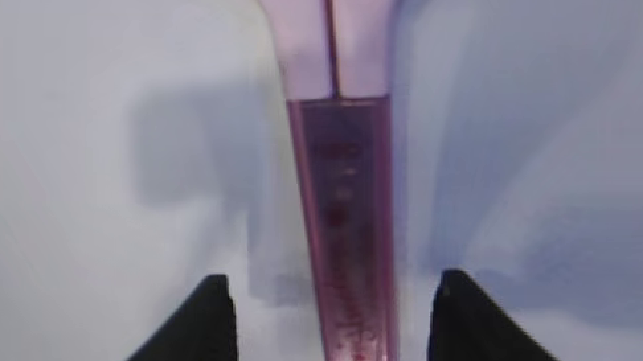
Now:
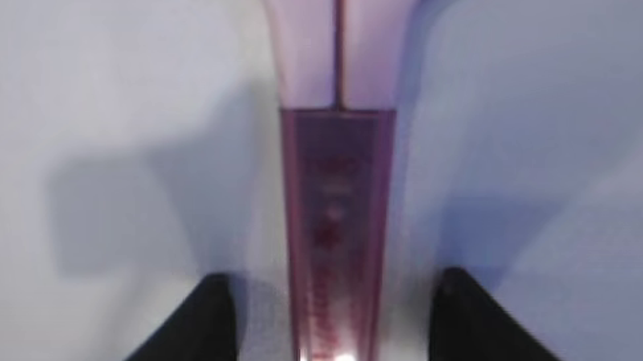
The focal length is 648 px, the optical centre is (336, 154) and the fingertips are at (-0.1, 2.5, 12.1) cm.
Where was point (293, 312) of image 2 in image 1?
[316, 284]
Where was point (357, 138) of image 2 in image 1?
[357, 124]
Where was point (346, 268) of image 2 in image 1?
[357, 244]
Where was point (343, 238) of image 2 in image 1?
[352, 217]
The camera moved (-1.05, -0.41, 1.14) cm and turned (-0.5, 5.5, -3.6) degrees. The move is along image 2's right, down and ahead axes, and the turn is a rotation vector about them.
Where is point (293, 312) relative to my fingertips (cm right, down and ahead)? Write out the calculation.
Same point in image 1: (316, 284)
Lens distortion: small
Without the rotation = (316, 284) rotated by (0.5, -5.5, 3.6) degrees = (245, 276)
Disparity in x = 245 - 293 = -48 px
Pixels from centre = 245 - 336 = -91 px
Depth = (focal length * move right - pixels from centre * move ahead) / disparity = (648 * (-1.05) - (-91) * 1.14) / (-48) = (-680.4 - (-103.74)) / (-48) = -576.66 / (-48) = 12.0 cm
Right of the camera = (x - centre x) * depth / focal length = (293 - 336) * 12.0 / 648 = -0.8 cm
Down from the camera = (y - centre y) * depth / focal length = (312 - 154) * 12.0 / 648 = 2.9 cm
Offset = (right, down, depth) - fingertips = (-0.8, 2.9, 12.0) - (-0.1, 2.5, 12.1) = (-0.7, 0.4, -0.1) cm
Would the fingertips close on that exact spot? yes
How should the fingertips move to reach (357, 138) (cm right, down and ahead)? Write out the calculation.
Same point in image 1: (357, 124)
Lens distortion: small
Without the rotation = (357, 124) rotated by (0.5, -5.5, 3.6) degrees = (297, 118)
Disparity in x = 297 - 357 = -60 px
Pixels from centre = 297 - 336 = -39 px
Depth = (focal length * move right - pixels from centre * move ahead) / disparity = (648 * (-1.05) - (-39) * 1.14) / (-60) = (-680.4 - (-44.46)) / (-60) = -635.94 / (-60) = 10.6 cm
Right of the camera = (x - centre x) * depth / focal length = (357 - 336) * 10.6 / 648 = 0.3 cm
Down from the camera = (y - centre y) * depth / focal length = (138 - 154) * 10.6 / 648 = -0.3 cm
Offset = (right, down, depth) - fingertips = (0.3, -0.3, 10.6) - (-0.1, 2.5, 12.1) = (0.4, -2.8, -1.5) cm
Would the fingertips close on that exact spot? no
